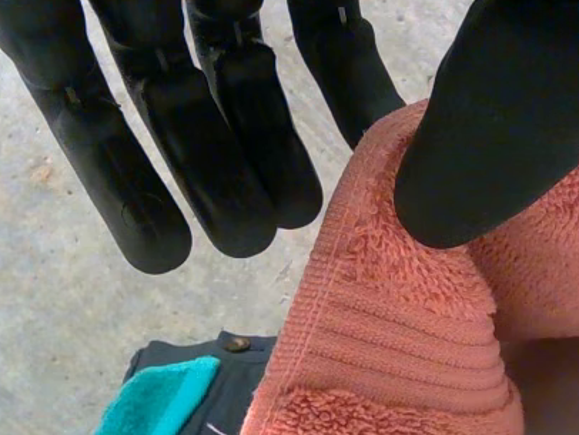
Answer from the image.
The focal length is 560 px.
From the camera's point of view, is the point at 159,350 or the point at 96,350 farther away? I'd go with the point at 96,350.
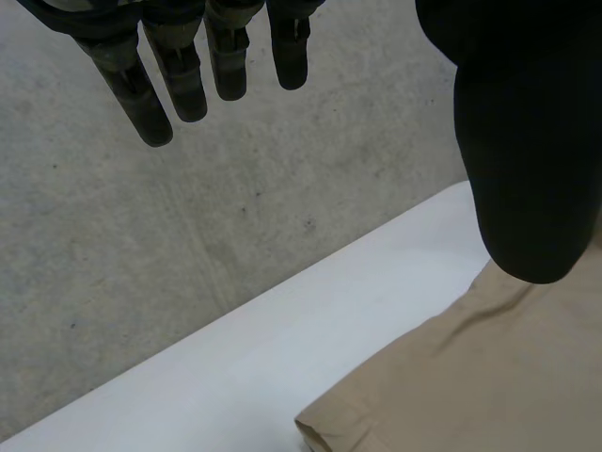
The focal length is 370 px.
From the camera's point of view, is the point at 347,355 or the point at 321,57 farther away? I'd go with the point at 321,57.
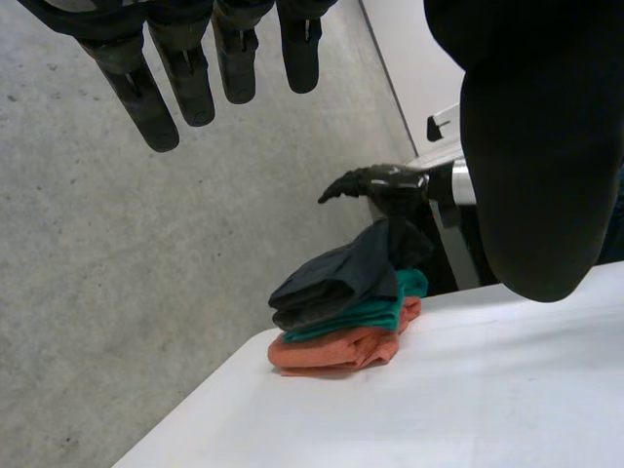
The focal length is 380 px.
From the camera's point of view, is the point at 178,406 or the point at 448,317 farther away? I'd go with the point at 178,406.
